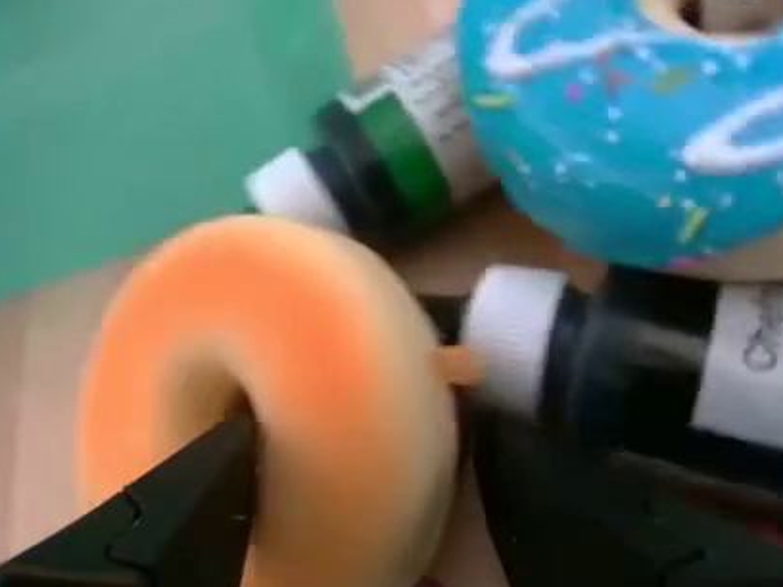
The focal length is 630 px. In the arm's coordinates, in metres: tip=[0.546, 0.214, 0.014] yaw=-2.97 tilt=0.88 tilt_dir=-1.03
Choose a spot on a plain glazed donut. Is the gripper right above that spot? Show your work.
Plain glazed donut: pixel (263, 311)
Spot straight below the gripper: (374, 439)
Error right in the picture ≈ -0.009 m
Error up in the picture ≈ 0.015 m
Picture right, in the arm's axes = (cos(yaw), sin(yaw)) = (cos(-2.97), sin(-2.97)) = (-0.985, -0.171)
Picture up, in the arm's axes = (-sin(yaw), cos(yaw)) = (0.171, -0.985)
Move = error right × picture right + error up × picture up = -0.009 × (-0.985, -0.171) + 0.015 × (0.171, -0.985) = (0.011, -0.013) m
New position = tip + move = (0.546, 0.214) + (0.011, -0.013) = (0.557, 0.201) m
Length of the move = √(0.011² + (-0.013)²) = 0.017 m
Lined up (within 0.02 m)? 0.017 < 0.02, so yes
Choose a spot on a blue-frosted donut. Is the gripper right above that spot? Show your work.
Blue-frosted donut: pixel (676, 139)
Spot straight below the gripper: (374, 439)
Error right in the picture ≈ 0.052 m
Error up in the picture ≈ 0.026 m
Picture right, in the arm's axes = (cos(yaw), sin(yaw)) = (cos(-2.97), sin(-2.97)) = (-0.985, -0.171)
Picture up, in the arm's axes = (-sin(yaw), cos(yaw)) = (0.171, -0.985)
Move = error right × picture right + error up × picture up = 0.052 × (-0.985, -0.171) + 0.026 × (0.171, -0.985) = (-0.047, -0.035) m
New position = tip + move = (0.546, 0.214) + (-0.047, -0.035) = (0.499, 0.179) m
Length of the move = √((-0.047)² + (-0.035)²) = 0.059 m
Lined up (within 0.02 m)? 0.059 ≥ 0.02, so no
